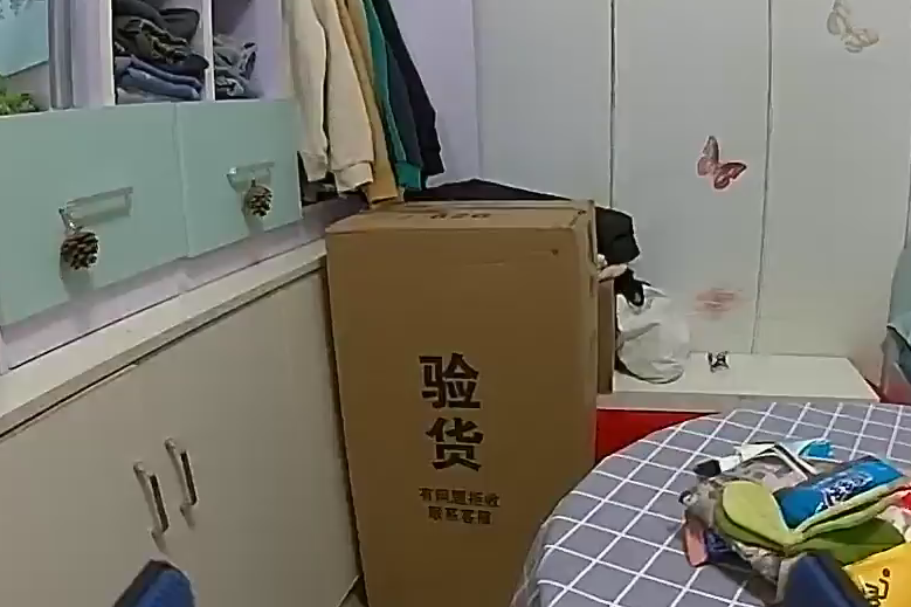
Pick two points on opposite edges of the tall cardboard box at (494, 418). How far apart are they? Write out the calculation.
True size ≈ 46.0 cm
Edges: (343, 418), (593, 418)
Apparent size = 593 - 343 = 250 px
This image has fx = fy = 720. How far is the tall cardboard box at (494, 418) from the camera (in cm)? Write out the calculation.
Depth = focal length * true size / apparent size = 720 * 46.0 / 250 = 132.5 cm
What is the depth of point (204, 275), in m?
1.082
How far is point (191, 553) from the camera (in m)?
0.907
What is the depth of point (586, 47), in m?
1.680
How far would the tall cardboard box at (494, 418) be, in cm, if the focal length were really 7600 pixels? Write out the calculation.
Depth = focal length * true size / apparent size = 7600 * 46.0 / 250 = 1398.4 cm
